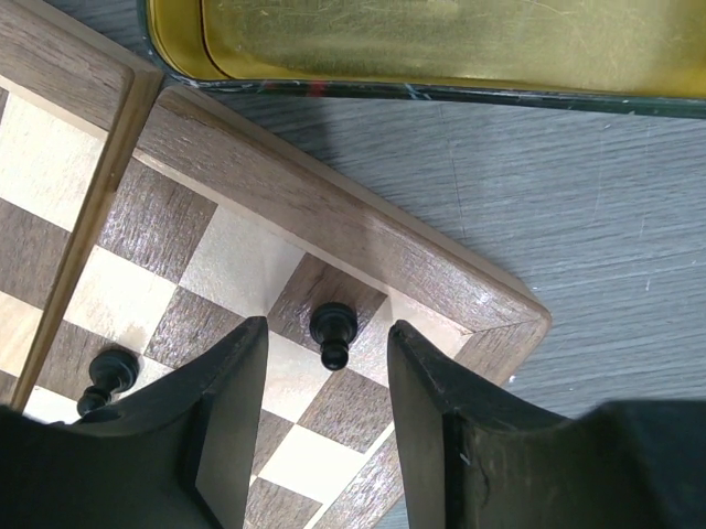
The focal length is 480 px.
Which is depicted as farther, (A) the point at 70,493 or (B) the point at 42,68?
(B) the point at 42,68

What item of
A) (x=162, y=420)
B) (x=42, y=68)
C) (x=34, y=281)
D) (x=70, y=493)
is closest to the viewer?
(x=70, y=493)

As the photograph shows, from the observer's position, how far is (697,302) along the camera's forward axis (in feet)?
0.62

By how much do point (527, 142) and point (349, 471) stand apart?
13.7 cm

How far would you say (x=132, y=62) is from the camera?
133 millimetres

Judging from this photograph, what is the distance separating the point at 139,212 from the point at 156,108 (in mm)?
31

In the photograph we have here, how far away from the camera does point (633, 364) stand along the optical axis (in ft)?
0.65

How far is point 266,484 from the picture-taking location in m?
0.18

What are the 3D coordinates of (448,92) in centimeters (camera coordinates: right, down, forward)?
(2.1, -3.7, 10.5)

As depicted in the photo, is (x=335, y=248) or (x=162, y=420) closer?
(x=162, y=420)

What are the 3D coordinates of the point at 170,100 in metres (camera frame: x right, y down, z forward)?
(-0.050, -0.045, 0.129)

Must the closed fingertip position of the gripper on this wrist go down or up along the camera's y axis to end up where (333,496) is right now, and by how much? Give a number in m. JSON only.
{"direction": "down", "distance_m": 0.073}

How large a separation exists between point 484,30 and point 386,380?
0.12 metres

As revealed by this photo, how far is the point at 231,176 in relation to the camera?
13.7cm

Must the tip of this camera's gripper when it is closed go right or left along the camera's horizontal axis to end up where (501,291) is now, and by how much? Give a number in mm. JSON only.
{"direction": "right", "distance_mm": 57}

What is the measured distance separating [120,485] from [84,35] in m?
0.13

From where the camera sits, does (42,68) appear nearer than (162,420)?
No

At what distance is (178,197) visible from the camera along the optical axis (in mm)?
139

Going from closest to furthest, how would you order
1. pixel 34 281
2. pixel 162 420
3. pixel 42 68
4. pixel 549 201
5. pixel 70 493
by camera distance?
pixel 70 493, pixel 162 420, pixel 42 68, pixel 34 281, pixel 549 201

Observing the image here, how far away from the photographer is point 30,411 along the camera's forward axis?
6.53 inches

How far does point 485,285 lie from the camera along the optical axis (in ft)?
0.51

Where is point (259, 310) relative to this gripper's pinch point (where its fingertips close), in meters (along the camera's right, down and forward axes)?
(-0.021, -0.005, 0.006)

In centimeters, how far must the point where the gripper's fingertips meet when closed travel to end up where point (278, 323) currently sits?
1.7

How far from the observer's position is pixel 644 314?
19.0cm

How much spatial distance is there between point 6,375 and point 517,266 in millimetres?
187

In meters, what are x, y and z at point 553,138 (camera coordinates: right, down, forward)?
(0.067, -0.042, 0.163)

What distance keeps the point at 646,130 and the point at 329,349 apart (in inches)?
5.07
